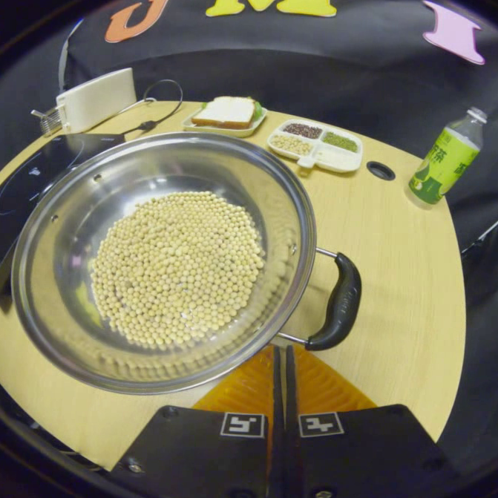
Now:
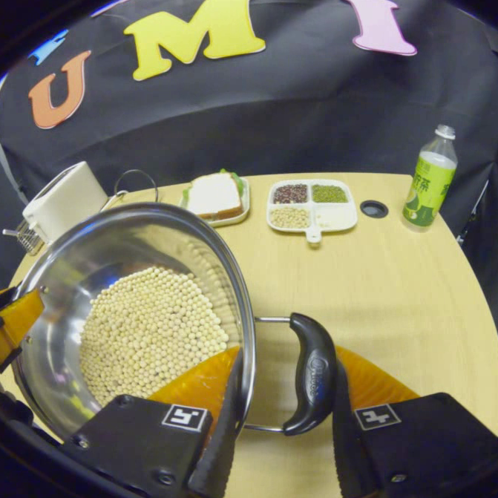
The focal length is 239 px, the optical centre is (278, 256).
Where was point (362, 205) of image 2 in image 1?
[370, 163]
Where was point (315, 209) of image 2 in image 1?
[320, 147]
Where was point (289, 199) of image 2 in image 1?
[298, 133]
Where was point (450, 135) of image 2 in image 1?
[482, 117]
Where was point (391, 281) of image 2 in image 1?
[367, 233]
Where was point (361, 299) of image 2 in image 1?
[325, 236]
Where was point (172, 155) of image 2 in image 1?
[210, 80]
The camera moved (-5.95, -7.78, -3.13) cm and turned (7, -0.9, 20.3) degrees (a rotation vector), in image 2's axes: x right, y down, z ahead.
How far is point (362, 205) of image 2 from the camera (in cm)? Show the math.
Same point in image 1: (370, 163)
Lens distortion: too large to triangulate
Depth ≈ 44.0 cm
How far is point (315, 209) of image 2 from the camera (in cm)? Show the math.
Same point in image 1: (320, 147)
Lens distortion: too large to triangulate
Depth ≈ 42.1 cm
